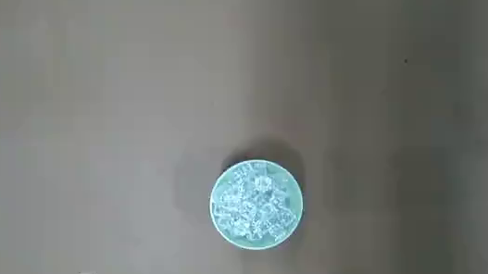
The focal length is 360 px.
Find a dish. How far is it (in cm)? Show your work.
Location: (257, 203)
Opposite edges: (209, 204), (303, 204)
Size in the image = 303 - 209 = 94 px
Physical size ≈ 13.8 cm
Distance = focal length × physical size / size in the image = 360 × 13.8 / 94 = 52.9 cm
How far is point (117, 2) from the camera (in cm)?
53.0
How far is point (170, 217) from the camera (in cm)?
57.9
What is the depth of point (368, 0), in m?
0.528
